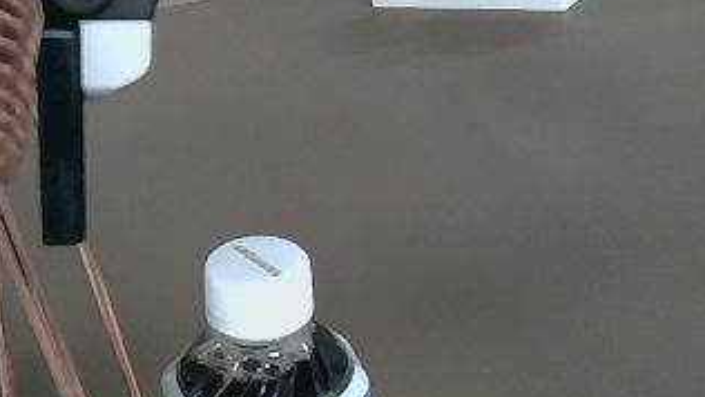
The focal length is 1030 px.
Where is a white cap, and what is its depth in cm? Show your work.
Pixel: (257, 275)
Edges: (207, 291), (311, 285)
Size in the image = sqrt((311 - 207)^2 + (291 - 285)^2) = 104 px
Actual size: about 2.9 cm
Distance from the camera = focal length * actual size / size in the image = 1030 * 2.9 / 104 = 28.7 cm
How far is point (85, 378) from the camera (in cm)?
63.3
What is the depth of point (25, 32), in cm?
15.5
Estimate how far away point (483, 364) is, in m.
0.582
